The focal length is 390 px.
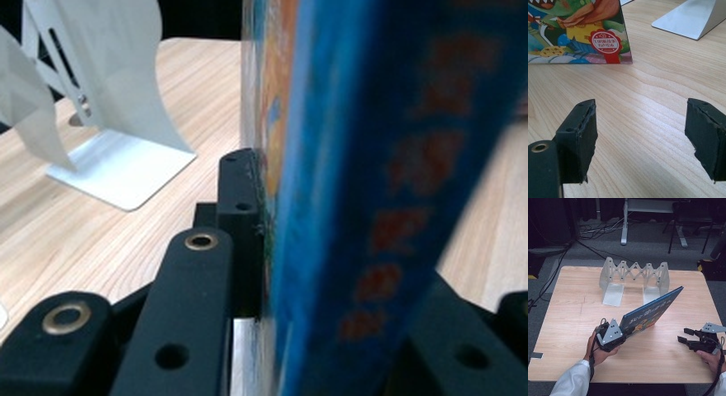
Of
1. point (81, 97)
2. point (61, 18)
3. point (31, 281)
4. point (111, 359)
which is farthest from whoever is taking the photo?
point (81, 97)

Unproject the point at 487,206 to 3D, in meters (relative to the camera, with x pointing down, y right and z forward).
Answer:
(0.006, 0.155, 0.277)

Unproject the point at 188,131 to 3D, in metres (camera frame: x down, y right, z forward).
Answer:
(-0.070, -0.080, 0.402)

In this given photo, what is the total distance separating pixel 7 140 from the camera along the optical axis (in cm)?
43.8

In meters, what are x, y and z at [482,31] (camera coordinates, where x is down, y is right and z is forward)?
(-0.013, 0.017, 0.031)

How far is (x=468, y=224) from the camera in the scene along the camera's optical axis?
26.7 centimetres

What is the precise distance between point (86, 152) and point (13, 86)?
105mm

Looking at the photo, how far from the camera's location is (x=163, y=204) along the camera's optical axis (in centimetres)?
31.6

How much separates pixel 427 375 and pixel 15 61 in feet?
1.053

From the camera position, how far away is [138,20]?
296 millimetres

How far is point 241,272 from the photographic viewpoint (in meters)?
0.089

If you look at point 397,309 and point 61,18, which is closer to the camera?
point 397,309

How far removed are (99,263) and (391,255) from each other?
0.269 meters

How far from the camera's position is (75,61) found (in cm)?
36.7

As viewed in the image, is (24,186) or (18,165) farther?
(18,165)

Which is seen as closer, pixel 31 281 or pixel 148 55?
pixel 31 281

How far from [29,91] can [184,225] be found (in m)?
0.155

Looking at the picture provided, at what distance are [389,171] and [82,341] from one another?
0.156 ft

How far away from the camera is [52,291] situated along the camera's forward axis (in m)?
0.258

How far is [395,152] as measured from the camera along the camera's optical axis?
37mm

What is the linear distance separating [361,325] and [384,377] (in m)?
0.016

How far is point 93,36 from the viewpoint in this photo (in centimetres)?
33.8

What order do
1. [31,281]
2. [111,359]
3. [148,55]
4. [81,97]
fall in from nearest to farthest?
1. [111,359]
2. [31,281]
3. [148,55]
4. [81,97]
